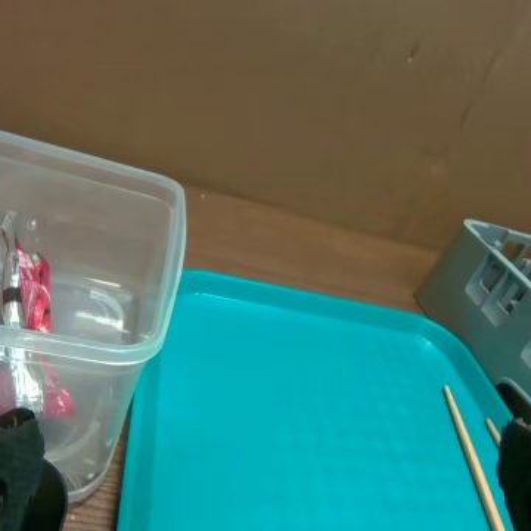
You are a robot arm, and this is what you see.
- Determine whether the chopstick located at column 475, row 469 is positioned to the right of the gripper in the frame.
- yes
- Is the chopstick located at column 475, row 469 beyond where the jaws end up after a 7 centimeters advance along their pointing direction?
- yes
